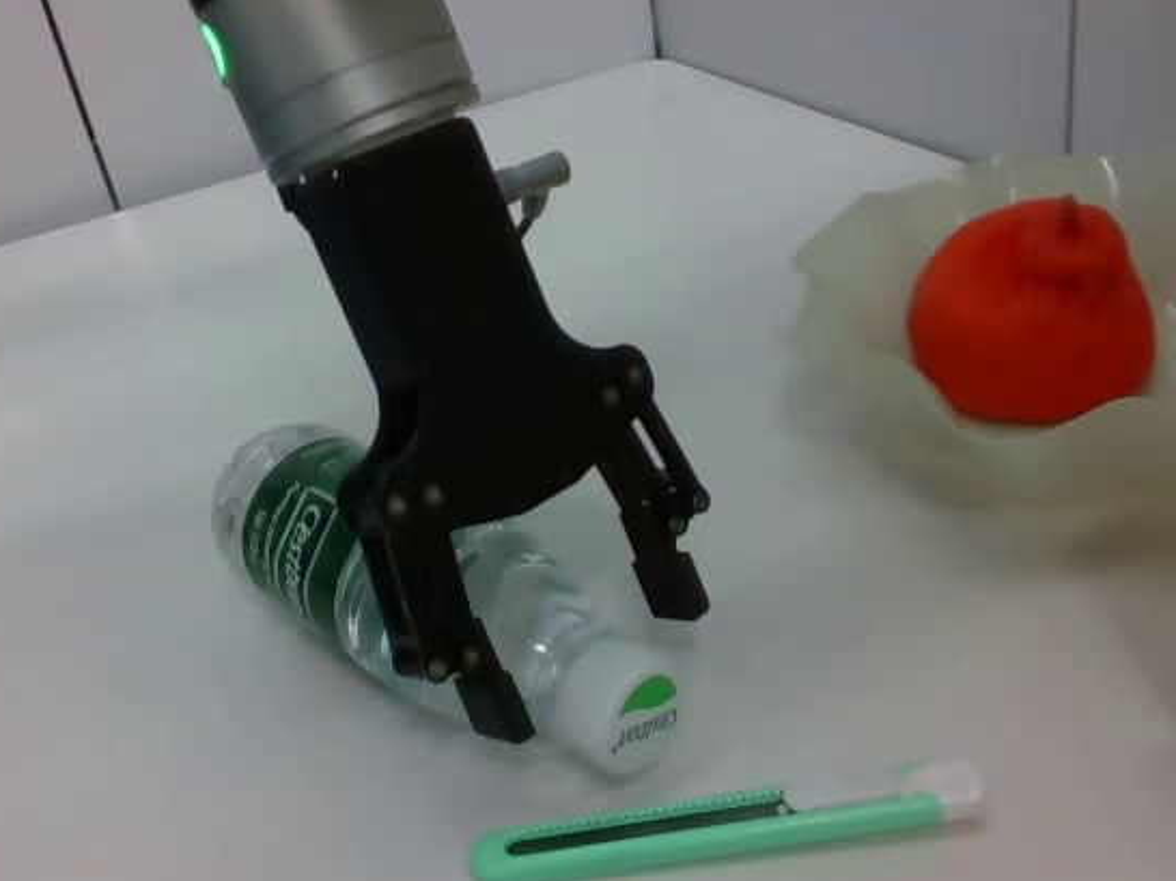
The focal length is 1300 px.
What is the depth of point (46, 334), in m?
0.707
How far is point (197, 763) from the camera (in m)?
0.393
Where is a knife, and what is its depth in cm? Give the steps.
Location: (724, 828)
Edges: (470, 864), (983, 786)
Size in the image = √((983 − 470)² + (864 − 786)²) = 519 px
Physical size ≈ 12.8 cm
Distance = focal length × physical size ÷ size in the image = 1300 × 12.8 ÷ 519 = 32.1 cm
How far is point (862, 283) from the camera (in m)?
0.495
